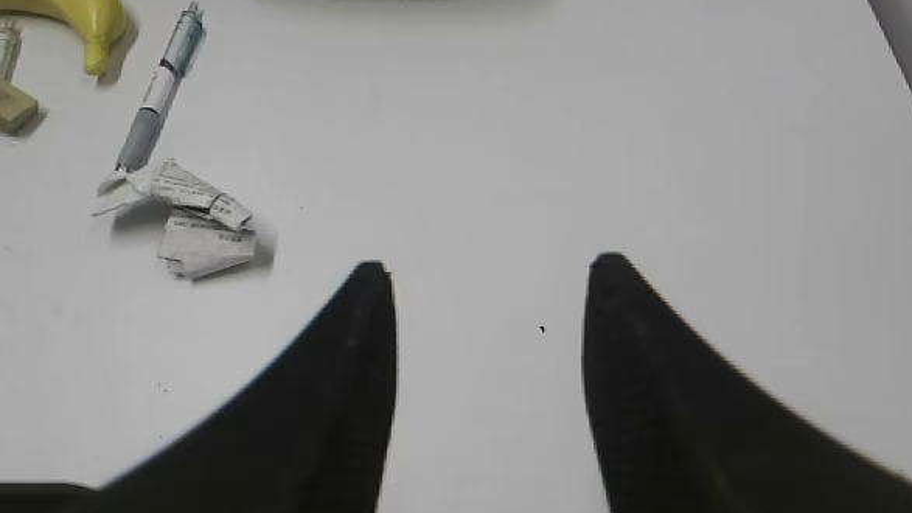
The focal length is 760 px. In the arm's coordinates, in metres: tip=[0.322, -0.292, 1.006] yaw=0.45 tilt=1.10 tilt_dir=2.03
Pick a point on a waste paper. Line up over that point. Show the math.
Waste paper: at (188, 226)
Where the gripper would land: below the picture
Offset right in the picture ≈ -0.146 m
Offset up in the picture ≈ 0.151 m
Picture right, in the arm's axes = (cos(yaw), sin(yaw)) = (cos(0.45), sin(0.45)) = (0.900, 0.435)
Picture up, in the arm's axes = (-sin(yaw), cos(yaw)) = (-0.435, 0.900)
Move = offset right × picture right + offset up × picture up = -0.146 × (0.900, 0.435) + 0.151 × (-0.435, 0.900) = (-0.197, 0.072) m
Goal = tip + move = (0.322, -0.292) + (-0.197, 0.072) = (0.125, -0.220) m
Distance to move = √((-0.197)² + 0.072²) = 0.210 m
Lined up to begin with (within 0.02 m)? 0.210 ≥ 0.02, so no
